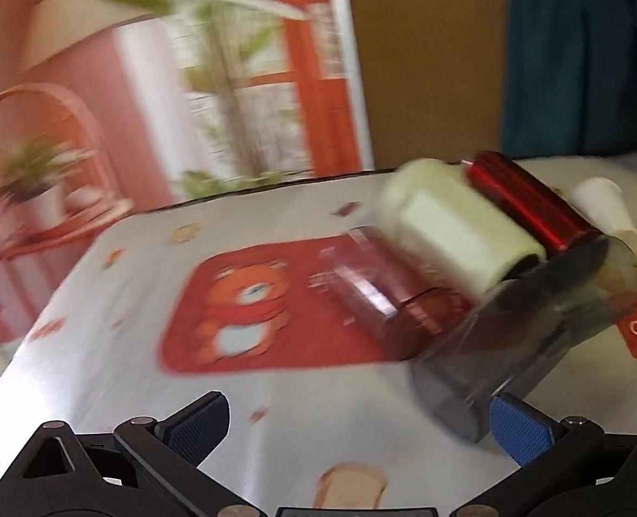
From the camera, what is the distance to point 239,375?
1.023ft

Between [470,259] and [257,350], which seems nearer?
[470,259]

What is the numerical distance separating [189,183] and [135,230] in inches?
8.65

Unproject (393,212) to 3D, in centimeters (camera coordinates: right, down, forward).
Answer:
(6.4, -4.1, 34.7)

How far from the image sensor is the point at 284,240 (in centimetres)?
45.6

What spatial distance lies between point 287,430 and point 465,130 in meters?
0.524

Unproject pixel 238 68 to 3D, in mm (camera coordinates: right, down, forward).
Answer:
(-145, -335, 653)

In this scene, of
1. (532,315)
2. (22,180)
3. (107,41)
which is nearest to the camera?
(532,315)

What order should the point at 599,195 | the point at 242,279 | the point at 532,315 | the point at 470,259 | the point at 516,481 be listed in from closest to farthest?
the point at 516,481, the point at 532,315, the point at 470,259, the point at 599,195, the point at 242,279

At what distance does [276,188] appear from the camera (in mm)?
575

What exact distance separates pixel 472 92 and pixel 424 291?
1.367 feet

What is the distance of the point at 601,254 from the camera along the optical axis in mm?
242

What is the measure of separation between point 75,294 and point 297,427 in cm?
38.6

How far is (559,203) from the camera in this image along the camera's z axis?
12.58 inches

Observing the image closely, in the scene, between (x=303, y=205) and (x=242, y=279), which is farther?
(x=303, y=205)

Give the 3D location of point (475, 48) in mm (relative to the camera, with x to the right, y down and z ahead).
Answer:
(211, -303, 488)

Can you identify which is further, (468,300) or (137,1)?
(137,1)

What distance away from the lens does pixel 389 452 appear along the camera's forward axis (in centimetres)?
23.3

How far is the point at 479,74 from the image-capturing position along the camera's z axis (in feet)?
1.672

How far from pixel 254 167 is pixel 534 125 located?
0.502m

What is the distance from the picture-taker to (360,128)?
0.739 metres

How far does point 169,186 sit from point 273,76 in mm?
296

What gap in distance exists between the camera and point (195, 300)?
404mm
